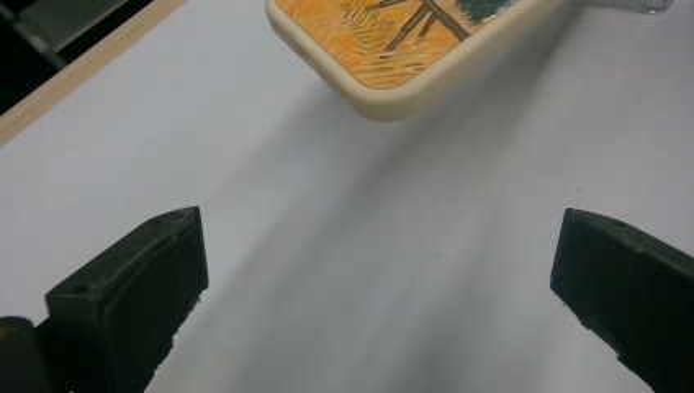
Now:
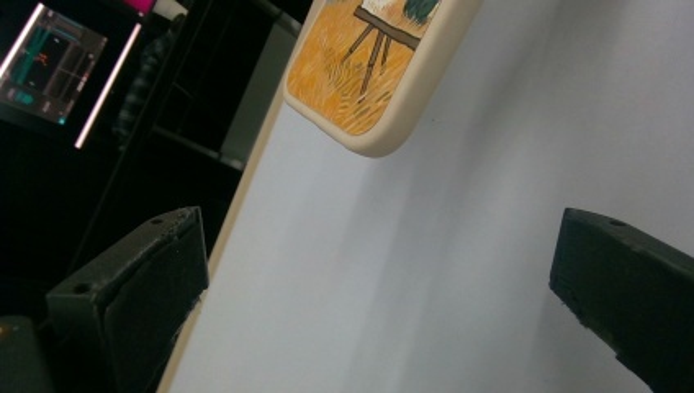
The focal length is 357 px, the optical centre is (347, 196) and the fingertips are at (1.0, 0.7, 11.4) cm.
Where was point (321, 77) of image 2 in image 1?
[333, 11]
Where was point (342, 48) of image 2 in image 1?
out of view
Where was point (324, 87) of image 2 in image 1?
[336, 23]
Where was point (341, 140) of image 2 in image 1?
[343, 84]
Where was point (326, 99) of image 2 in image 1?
[335, 35]
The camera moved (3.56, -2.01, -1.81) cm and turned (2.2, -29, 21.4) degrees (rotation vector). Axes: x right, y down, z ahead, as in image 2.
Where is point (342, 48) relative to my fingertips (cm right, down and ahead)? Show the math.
Same point in image 1: out of view, so can't triangulate
Depth by eye ≈ 13.2 cm
Right of the camera = (x − centre x) × depth / focal length = (342 − 347) × 13.2 / 357 = -0.2 cm
Down from the camera = (y − centre y) × depth / focal length = (48 − 196) × 13.2 / 357 = -5.5 cm
Offset = (right, down, depth) − fingertips = (-0.2, -5.5, 13.2) − (1.0, 0.7, 11.4) = (-1.2, -6.2, 1.8) cm
If I closed now, would that point be between the fingertips? no
